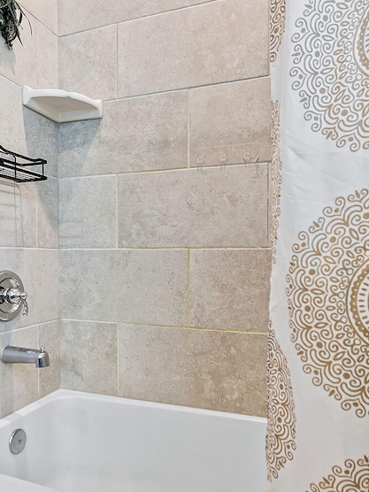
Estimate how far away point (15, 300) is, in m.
1.412
